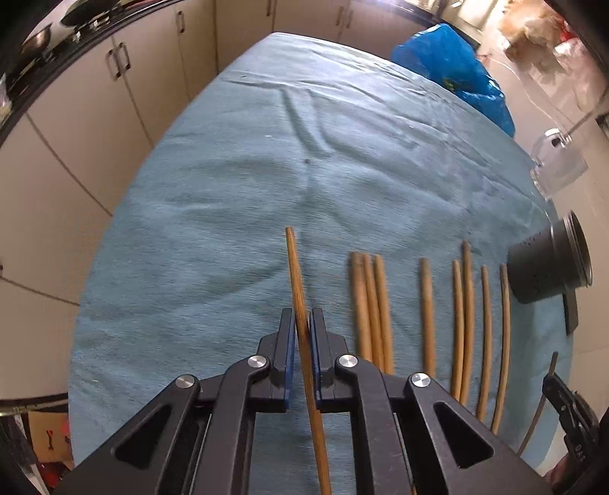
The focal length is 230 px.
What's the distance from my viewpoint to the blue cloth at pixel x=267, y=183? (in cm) 16.6
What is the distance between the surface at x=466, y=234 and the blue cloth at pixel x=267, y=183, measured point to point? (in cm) 19.0
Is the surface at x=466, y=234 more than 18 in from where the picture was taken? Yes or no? No
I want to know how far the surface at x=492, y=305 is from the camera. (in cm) 16.8
